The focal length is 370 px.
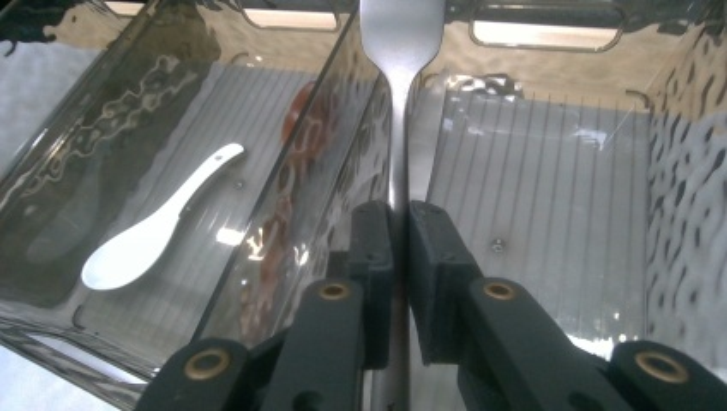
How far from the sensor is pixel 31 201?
0.729 ft

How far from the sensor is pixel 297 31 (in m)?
0.295

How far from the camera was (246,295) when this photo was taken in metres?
0.175

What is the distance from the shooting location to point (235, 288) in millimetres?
166

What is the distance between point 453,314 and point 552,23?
21.5 cm

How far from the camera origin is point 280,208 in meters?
0.187

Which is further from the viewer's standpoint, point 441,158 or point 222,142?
point 222,142

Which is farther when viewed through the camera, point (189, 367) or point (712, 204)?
point (712, 204)

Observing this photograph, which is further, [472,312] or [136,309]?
[136,309]

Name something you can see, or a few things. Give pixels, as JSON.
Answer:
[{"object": "silver metal fork", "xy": [395, 52]}]

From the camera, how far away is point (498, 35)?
0.777 feet

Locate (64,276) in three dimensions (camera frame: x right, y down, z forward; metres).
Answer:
(-0.205, 0.049, 0.254)

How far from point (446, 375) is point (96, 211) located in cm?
25.6

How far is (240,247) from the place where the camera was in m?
0.163

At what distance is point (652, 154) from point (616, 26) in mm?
77

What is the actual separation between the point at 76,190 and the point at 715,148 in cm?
35.2

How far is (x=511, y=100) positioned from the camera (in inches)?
10.24

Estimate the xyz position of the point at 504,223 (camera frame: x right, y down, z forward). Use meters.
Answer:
(0.085, 0.011, 0.222)
